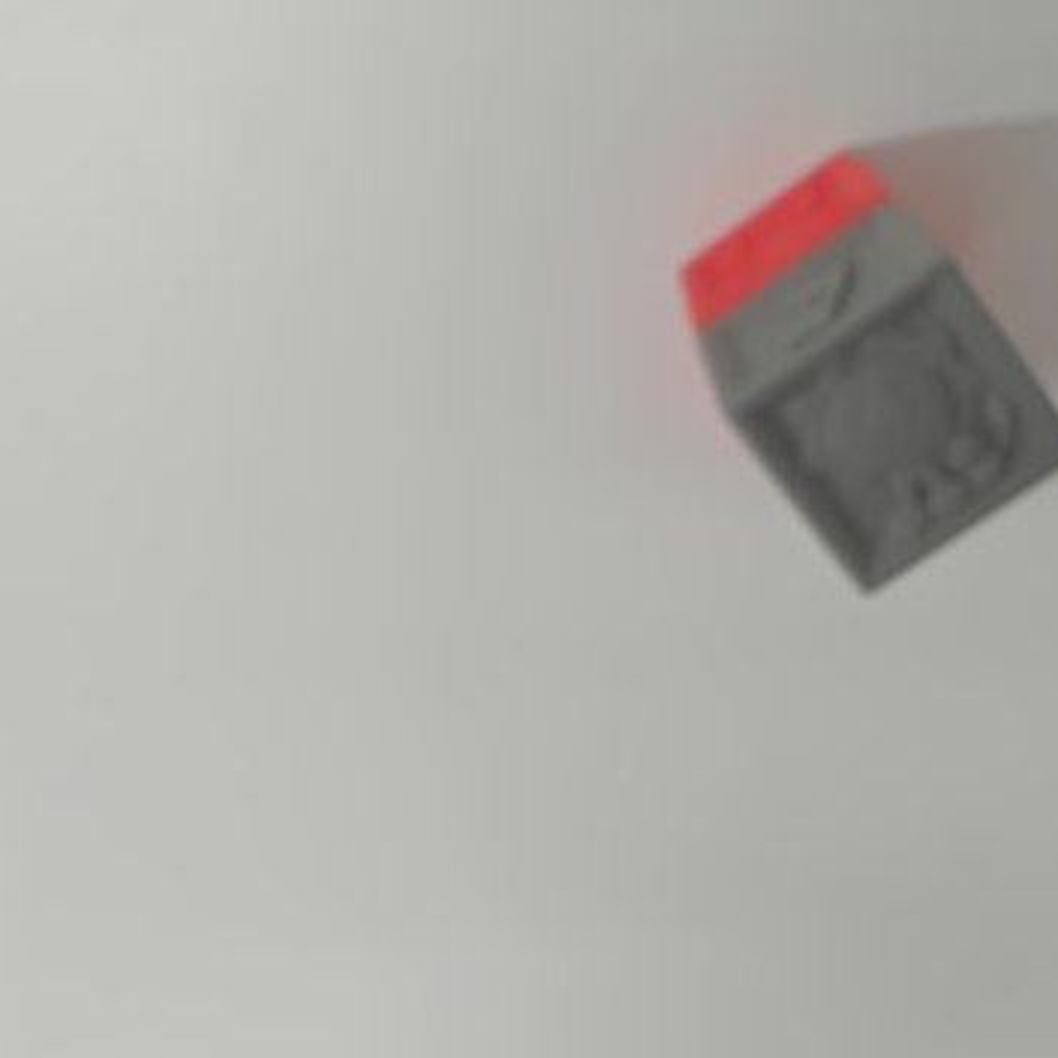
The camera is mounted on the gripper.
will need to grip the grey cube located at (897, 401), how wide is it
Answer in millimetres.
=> 54 mm
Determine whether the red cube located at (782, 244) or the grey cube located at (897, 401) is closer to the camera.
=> the grey cube
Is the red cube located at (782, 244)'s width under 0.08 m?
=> yes
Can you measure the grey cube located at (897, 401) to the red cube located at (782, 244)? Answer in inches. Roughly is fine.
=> 3 in
